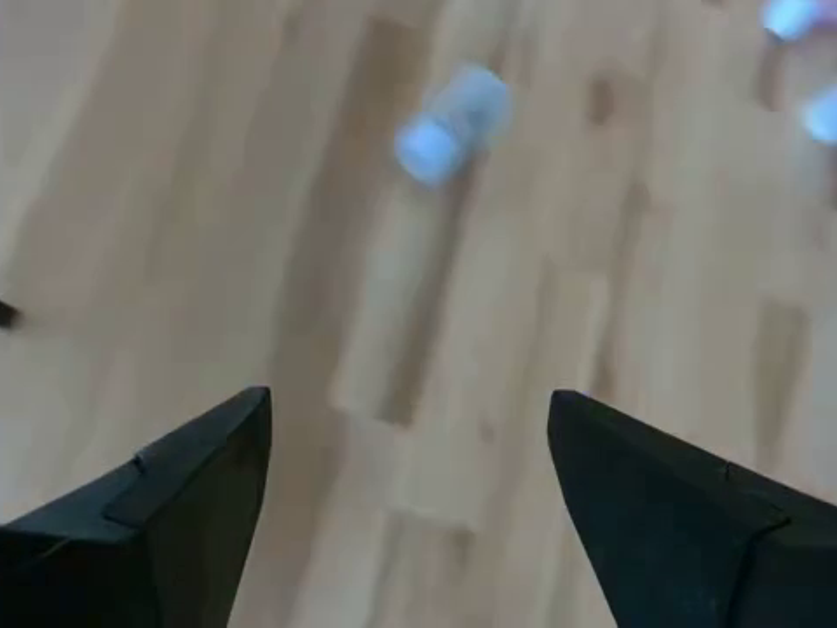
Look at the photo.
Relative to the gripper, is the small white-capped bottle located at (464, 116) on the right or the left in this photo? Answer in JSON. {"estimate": "right"}
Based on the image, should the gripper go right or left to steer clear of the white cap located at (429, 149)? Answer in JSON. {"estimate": "left"}
